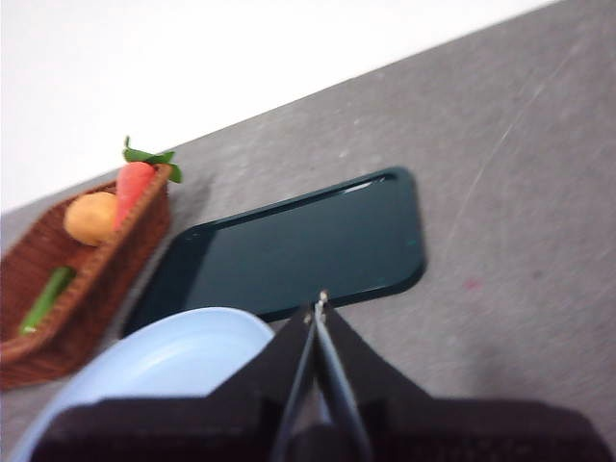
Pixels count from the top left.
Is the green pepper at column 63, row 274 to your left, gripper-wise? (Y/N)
Y
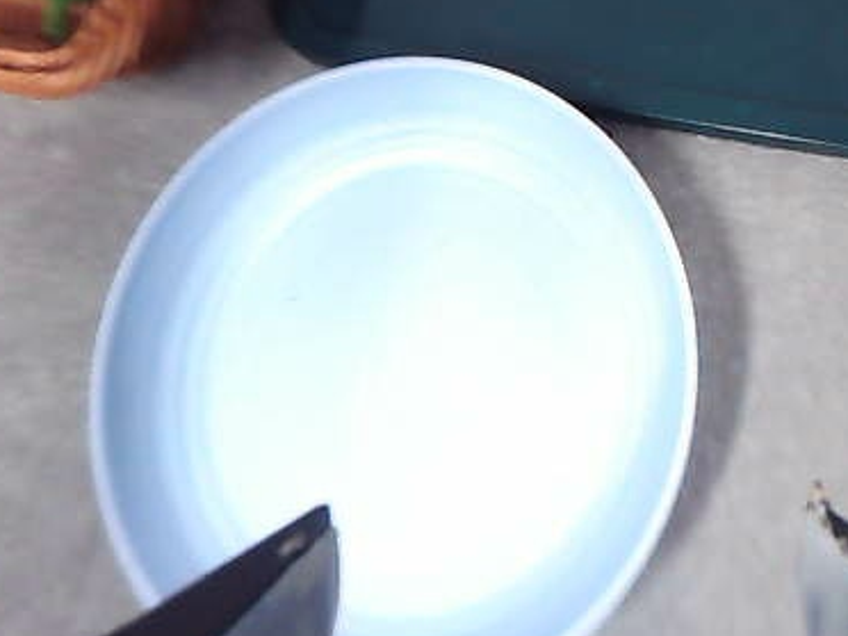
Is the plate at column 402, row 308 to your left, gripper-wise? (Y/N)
Y
